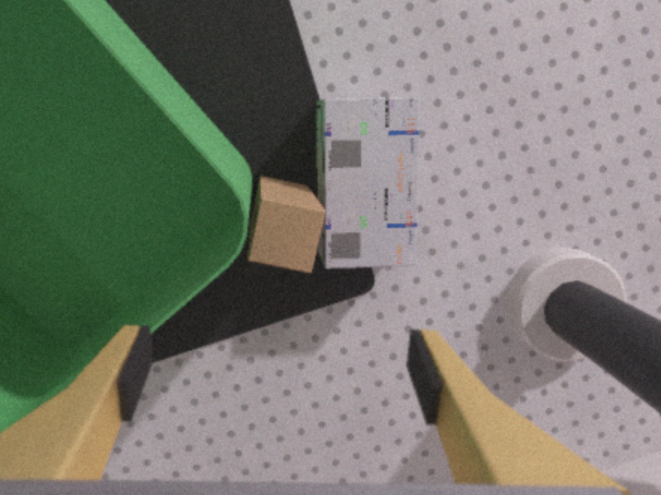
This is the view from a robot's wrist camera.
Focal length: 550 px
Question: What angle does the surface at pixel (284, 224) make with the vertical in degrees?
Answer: 90°

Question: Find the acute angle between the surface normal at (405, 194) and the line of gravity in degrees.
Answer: 0°

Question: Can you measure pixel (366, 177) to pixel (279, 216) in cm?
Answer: 10cm

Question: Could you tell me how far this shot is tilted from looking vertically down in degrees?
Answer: 15°

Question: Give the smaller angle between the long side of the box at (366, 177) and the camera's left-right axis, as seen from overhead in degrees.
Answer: 90°

